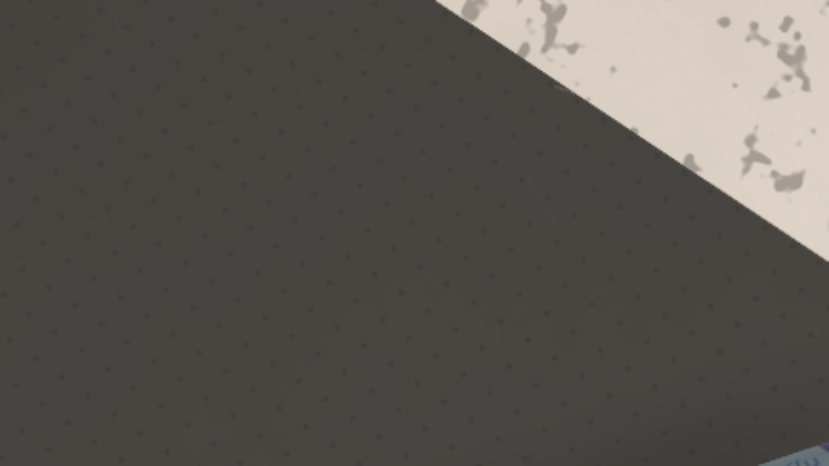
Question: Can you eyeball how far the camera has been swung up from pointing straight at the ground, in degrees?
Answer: approx. 13°

